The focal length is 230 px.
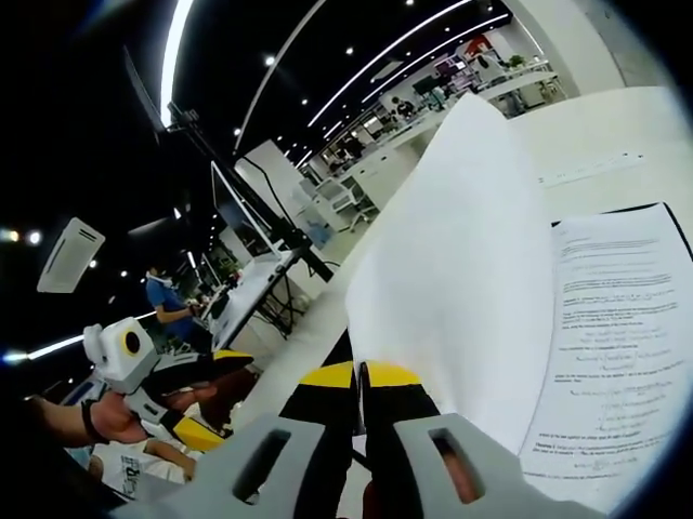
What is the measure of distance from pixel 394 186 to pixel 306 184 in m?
1.75

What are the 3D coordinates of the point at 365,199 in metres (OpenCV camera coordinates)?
(0.150, -0.940, 3.182)

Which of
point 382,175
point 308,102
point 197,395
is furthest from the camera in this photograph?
point 308,102

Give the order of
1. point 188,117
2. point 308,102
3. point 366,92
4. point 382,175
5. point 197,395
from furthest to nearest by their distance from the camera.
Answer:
1. point 366,92
2. point 308,102
3. point 382,175
4. point 188,117
5. point 197,395

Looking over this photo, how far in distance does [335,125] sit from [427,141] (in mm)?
3282

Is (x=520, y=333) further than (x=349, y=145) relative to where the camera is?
No

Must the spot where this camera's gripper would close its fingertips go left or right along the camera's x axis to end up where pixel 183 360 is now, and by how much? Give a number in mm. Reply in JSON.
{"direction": "left", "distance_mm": 206}

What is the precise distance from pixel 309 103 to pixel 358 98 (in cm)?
139.5

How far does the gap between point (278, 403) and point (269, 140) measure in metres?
5.39

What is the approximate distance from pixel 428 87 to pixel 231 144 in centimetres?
445.8

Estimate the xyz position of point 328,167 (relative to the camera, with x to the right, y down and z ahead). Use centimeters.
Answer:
(-64.0, -239.1, 519.7)

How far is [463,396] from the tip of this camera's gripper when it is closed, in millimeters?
75

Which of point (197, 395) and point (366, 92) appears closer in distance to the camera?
point (197, 395)

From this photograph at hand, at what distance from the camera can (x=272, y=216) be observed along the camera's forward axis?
1.829 ft

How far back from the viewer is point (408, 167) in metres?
2.35

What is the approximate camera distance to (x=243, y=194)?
521 millimetres

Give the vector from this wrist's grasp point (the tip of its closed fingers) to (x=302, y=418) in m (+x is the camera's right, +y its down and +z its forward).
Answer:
(-0.020, -0.013, -0.066)

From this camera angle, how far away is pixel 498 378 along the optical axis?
12.5 centimetres

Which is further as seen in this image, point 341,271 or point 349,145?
point 349,145

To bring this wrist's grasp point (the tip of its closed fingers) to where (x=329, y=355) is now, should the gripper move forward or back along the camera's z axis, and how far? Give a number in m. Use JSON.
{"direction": "forward", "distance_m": 0.209}

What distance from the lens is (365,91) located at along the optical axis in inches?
180.83

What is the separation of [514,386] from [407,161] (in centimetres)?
261.5

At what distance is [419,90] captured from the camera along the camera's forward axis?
13.306ft

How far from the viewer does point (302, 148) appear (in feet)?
16.95

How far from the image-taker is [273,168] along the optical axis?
4203 millimetres

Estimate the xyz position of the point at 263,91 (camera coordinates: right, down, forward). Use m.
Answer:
(-1.375, -2.624, 2.511)

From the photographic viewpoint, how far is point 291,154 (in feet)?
16.89
